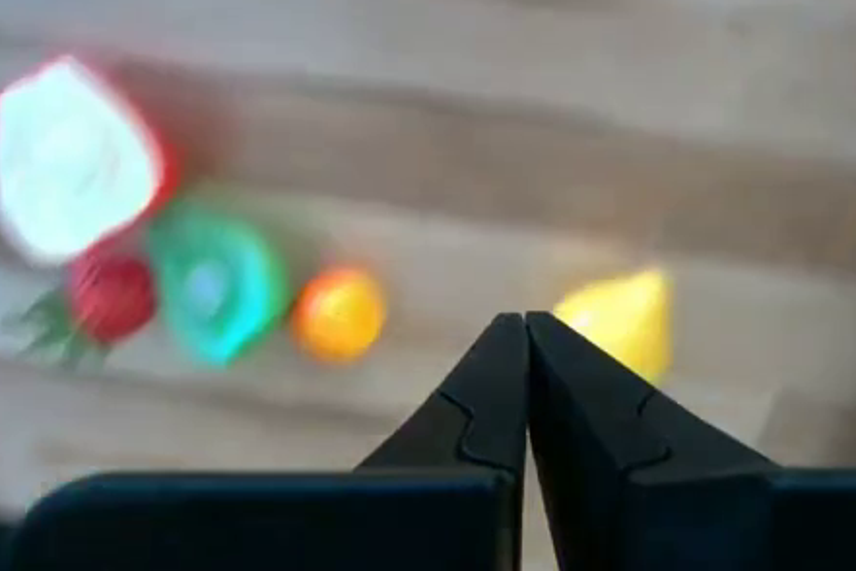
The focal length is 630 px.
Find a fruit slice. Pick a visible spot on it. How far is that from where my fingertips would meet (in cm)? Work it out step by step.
Where the fingertips would meet: pixel (533, 332), depth ≈ 10.9 cm
Fruit slice: pixel (82, 179), depth ≈ 18.6 cm
Ahead = object depth − fingertip depth = 18.6 − 10.9 = 7.7 cm
Right of the fingertips ≈ -12.6 cm
Down from the fingertips ≈ -3.2 cm
Total distance = √(ahead² + right² + down²) = √(7.7² + (-12.6)² + (-3.2)²) = 15.1 cm
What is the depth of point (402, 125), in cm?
20.7
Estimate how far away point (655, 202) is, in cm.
21.4
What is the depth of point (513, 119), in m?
0.205
